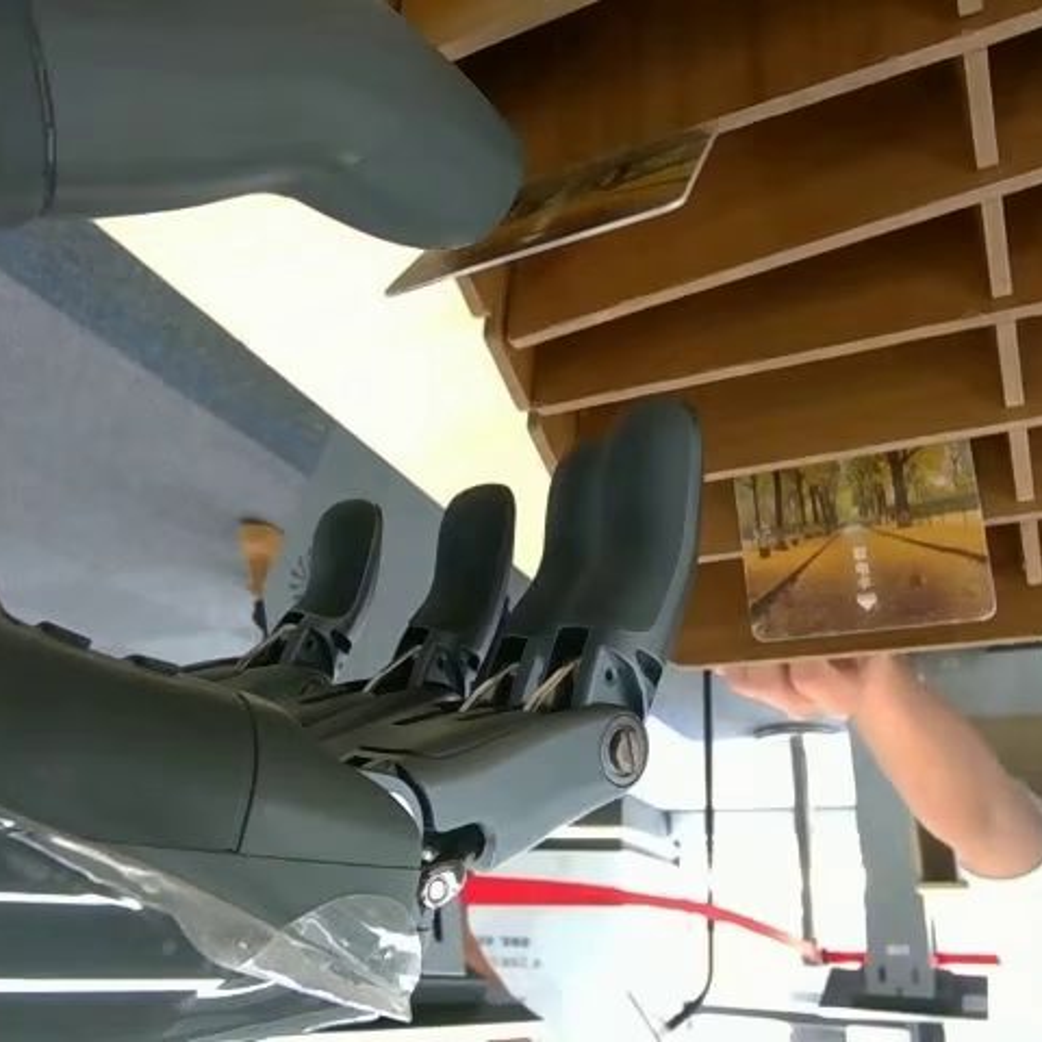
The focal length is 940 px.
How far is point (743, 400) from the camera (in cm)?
21.6
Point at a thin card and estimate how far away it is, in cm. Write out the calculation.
Pixel: (862, 537)
Opposite edges: (744, 562), (984, 528)
Span in the image = √((984 - 744)² + (562 - 528)²) = 242 px
Actual span ≈ 5.3 cm
Depth = focal length · actual span / span in the image = 940 · 5.3 / 242 = 20.6 cm
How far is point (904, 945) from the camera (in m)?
3.01
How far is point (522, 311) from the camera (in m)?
0.20
